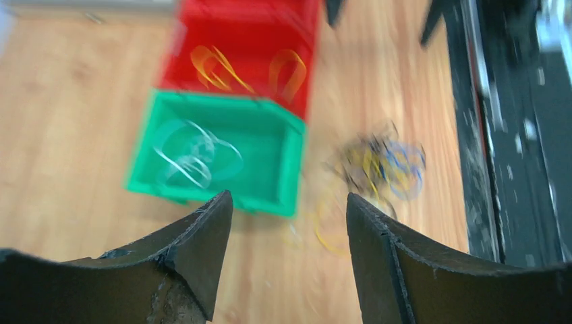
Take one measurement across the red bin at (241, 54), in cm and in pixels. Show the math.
Actual span: about 17.5 cm
Edge pixels: (174, 42), (312, 60)
Apparent span = sqrt((312 - 174)^2 + (60 - 42)^2) = 139 px
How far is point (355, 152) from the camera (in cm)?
38.4
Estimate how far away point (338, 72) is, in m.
0.421
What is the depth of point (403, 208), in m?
0.360
